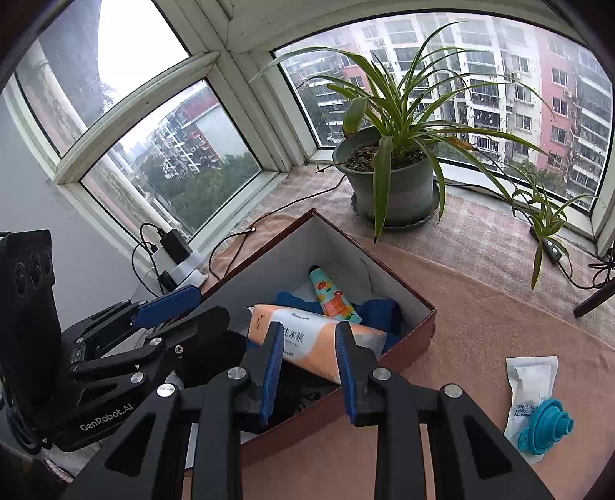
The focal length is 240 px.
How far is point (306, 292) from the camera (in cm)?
34.0
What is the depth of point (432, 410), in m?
0.06
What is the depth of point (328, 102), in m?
0.42
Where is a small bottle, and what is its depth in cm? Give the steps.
Pixel: (334, 304)
Edge pixels: (321, 305), (340, 291)
Size in pixels = √((340 - 321)² + (305 - 291)²) = 24 px
Real size ≈ 3.1 cm
Depth = focal length · real size / size in pixels = 240 · 3.1 / 24 = 31.0 cm
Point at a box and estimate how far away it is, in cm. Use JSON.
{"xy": [310, 242], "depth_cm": 30.8}
